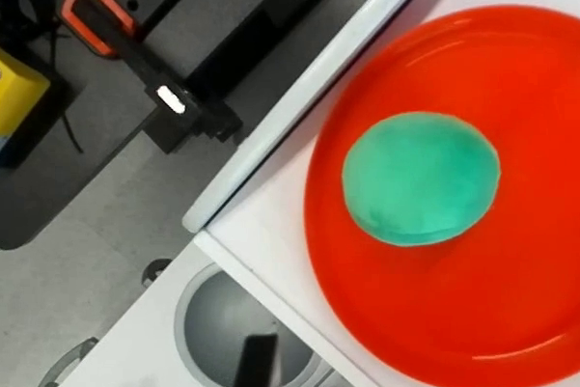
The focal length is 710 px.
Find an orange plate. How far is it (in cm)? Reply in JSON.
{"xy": [562, 234], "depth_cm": 35.2}
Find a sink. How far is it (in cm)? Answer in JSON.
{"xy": [219, 317], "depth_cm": 77.7}
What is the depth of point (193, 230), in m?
0.347
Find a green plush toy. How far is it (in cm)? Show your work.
Position in the image: (422, 179)
Endpoints: (343, 184), (500, 173)
Size in pixels = sqrt((500 - 343)^2 + (184 - 173)^2) = 157 px
Actual size: about 6.7 cm
Distance = focal length * actual size / size in pixels = 710 * 6.7 / 157 = 30.3 cm
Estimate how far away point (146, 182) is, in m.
1.173
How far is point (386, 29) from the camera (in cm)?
33.8
